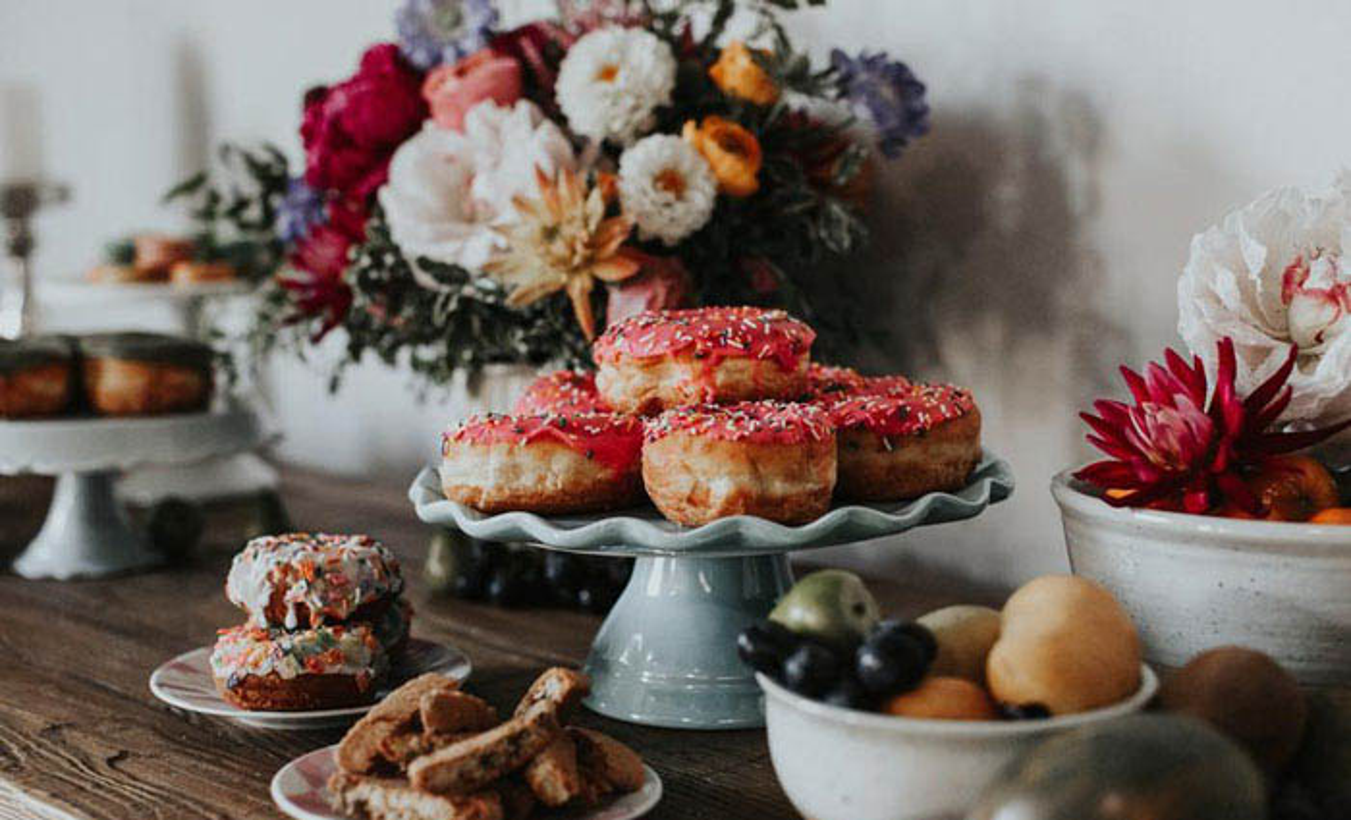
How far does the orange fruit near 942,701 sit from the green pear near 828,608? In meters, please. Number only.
0.063
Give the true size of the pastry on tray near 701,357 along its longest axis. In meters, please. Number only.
0.103
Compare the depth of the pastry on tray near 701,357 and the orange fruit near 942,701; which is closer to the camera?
orange fruit
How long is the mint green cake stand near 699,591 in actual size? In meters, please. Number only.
0.286
